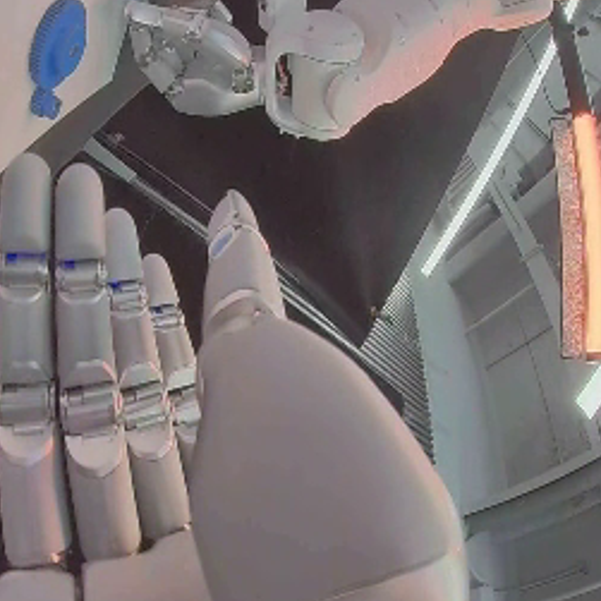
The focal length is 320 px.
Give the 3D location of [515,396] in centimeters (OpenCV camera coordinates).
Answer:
(181.4, 59.4, 235.2)

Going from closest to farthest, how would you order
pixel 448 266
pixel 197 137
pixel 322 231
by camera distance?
pixel 197 137, pixel 322 231, pixel 448 266

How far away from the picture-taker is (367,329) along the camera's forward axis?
1491 mm

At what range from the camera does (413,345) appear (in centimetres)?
187.8

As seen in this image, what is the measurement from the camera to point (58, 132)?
27.1 centimetres

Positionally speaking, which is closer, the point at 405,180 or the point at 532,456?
the point at 405,180

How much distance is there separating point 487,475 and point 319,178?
1.96 meters

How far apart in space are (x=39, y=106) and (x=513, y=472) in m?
2.90

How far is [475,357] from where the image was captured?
8.539ft

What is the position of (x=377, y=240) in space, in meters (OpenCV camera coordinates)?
(0.333, -0.208, 1.385)

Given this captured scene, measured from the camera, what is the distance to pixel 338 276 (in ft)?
4.58

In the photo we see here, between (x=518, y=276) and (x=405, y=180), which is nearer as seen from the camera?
(x=405, y=180)

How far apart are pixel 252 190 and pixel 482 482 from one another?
6.644 ft

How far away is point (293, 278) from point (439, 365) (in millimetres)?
1294

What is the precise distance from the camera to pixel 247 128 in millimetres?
1056

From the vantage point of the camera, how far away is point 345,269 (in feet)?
4.57

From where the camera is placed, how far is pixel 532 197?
8.907 ft

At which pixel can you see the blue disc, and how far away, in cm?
[56, 41], 16.4 cm
